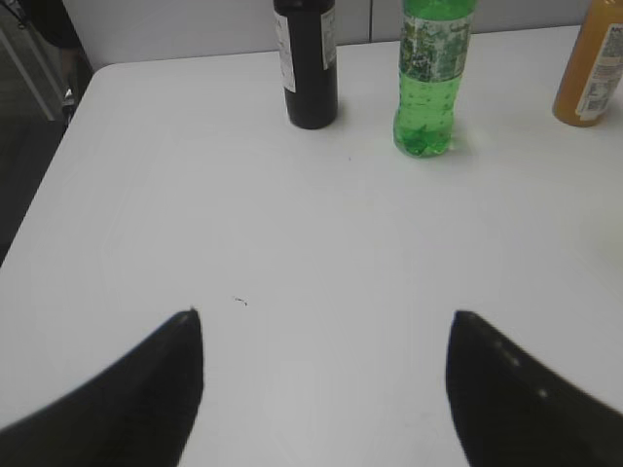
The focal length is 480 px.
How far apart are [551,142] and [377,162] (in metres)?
0.180

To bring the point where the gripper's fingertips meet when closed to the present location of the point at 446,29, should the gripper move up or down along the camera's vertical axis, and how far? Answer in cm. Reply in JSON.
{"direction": "up", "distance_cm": 18.3}

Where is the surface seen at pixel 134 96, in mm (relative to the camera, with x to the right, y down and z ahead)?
(-210, -143, 562)

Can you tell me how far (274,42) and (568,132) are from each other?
369mm

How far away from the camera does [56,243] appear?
416mm

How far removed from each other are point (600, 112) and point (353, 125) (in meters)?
0.249

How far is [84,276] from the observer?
39.2 centimetres

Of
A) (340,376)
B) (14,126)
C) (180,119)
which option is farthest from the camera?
(14,126)

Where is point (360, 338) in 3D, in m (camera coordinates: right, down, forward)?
(0.034, 0.087, 0.350)

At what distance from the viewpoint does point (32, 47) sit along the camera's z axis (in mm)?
1349

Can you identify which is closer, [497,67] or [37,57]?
[497,67]

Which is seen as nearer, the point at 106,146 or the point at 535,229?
the point at 535,229

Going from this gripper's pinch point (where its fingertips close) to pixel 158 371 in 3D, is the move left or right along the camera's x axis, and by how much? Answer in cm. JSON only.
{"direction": "left", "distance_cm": 3.2}

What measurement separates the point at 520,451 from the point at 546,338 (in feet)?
0.984

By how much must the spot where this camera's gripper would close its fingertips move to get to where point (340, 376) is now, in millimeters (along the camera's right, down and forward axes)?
(15, 76, 211)

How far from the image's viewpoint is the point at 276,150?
49.3cm

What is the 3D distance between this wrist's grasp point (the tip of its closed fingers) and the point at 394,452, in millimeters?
216

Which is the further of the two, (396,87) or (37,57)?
(37,57)

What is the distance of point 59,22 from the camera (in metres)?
0.624

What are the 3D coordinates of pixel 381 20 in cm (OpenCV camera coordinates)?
(8.6, -25.6, 62.0)

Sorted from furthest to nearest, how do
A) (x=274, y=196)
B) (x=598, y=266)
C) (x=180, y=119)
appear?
(x=180, y=119), (x=274, y=196), (x=598, y=266)

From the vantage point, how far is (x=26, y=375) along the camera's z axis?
0.337 m

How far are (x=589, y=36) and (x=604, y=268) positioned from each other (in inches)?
8.49

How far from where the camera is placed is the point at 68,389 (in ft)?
1.081

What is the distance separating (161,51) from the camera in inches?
24.43

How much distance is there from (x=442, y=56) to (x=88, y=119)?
384 mm

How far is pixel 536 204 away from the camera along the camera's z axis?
433mm
